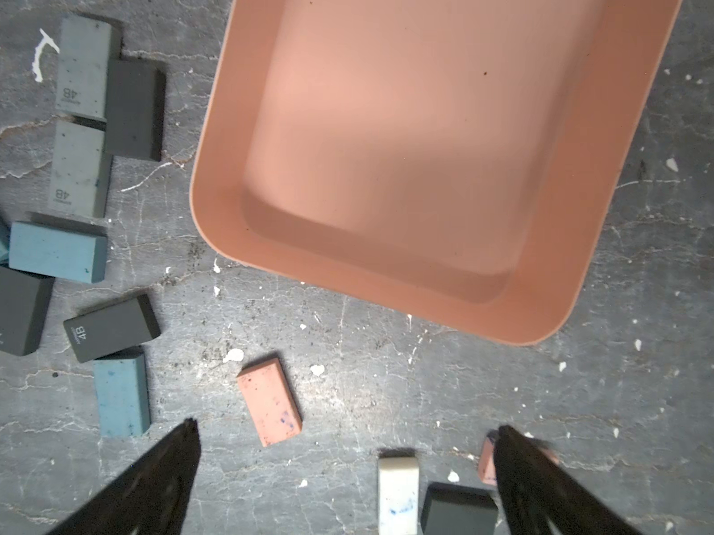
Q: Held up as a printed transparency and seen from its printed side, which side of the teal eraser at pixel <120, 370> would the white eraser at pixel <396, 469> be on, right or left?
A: right
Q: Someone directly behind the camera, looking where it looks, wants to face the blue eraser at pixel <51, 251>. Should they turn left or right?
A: left
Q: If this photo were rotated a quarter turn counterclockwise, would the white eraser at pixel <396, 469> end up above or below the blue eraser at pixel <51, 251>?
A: above
